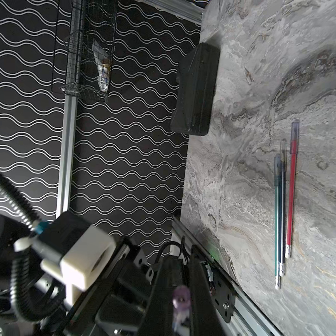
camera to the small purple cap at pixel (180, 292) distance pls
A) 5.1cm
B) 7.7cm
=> B
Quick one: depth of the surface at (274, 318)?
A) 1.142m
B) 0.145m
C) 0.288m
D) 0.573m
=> C
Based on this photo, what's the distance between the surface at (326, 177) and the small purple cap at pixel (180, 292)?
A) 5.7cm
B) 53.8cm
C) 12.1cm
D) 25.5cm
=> D
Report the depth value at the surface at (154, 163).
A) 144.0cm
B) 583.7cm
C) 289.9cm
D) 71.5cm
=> D
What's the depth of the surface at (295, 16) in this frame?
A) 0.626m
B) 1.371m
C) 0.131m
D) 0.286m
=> D
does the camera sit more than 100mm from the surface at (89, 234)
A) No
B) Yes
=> B
